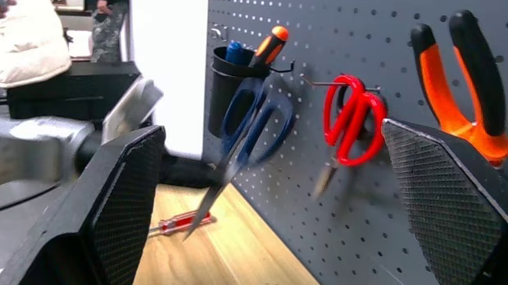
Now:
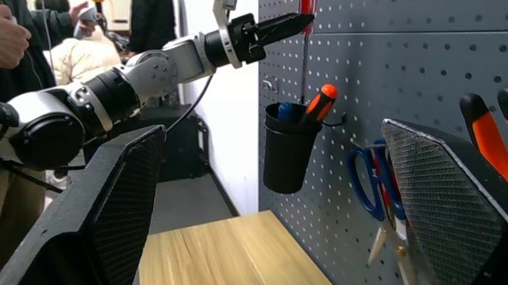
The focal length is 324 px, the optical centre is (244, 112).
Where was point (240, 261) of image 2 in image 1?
[182, 210]
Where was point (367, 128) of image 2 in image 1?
[315, 74]
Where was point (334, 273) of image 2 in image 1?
[274, 218]
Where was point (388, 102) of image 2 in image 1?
[338, 46]
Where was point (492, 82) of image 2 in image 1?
[437, 21]
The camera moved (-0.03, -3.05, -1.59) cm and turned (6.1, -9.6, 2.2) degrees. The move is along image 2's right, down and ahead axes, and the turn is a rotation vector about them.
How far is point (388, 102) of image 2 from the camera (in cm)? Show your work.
In image 1: (338, 46)
Lens distortion: small
Without the rotation = (338, 46) rotated by (-6.1, 9.6, -2.2) degrees = (396, 73)
Shift in y = 73 - 102 = -29 px
Pixels from centre = 73 - 112 = -39 px
Depth = (focal length × move down - pixels from centre × move ahead) / shift = (324 × (-3.05) - (-39) × (-1.59)) / (-29) = (-988.2 - 62.01) / (-29) = -1050.21 / (-29) = 36.2 cm
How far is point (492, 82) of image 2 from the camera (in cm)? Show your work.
In image 1: (437, 21)
Lens distortion: small
Without the rotation = (437, 21) rotated by (-6.1, 9.6, -2.2) degrees = (509, 39)
Shift in y = 39 - 82 = -43 px
Pixels from centre = 39 - 112 = -73 px
Depth = (focal length × move down - pixels from centre × move ahead) / shift = (324 × (-3.05) - (-73) × (-1.59)) / (-43) = (-988.2 - 116.07) / (-43) = -1104.27 / (-43) = 25.7 cm
